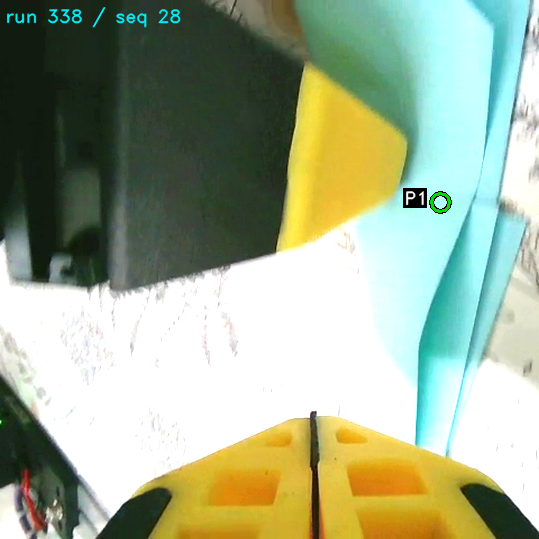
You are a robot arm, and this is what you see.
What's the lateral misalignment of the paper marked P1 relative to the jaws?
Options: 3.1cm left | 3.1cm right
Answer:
3.1cm right
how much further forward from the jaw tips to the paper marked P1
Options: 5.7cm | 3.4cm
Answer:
3.4cm
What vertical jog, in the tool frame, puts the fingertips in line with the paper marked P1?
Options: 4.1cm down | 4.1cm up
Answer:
4.1cm up
